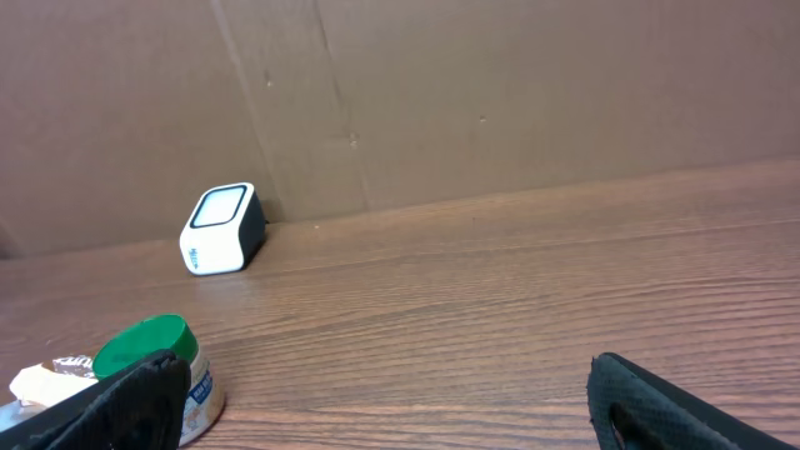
Where should a robot be, right or left of the white barcode scanner, to push it away from the side edge of the picture it's nearest? Answer: Left.
Is the claim 'the jar is nearer the camera than the white barcode scanner' false? Answer: No.
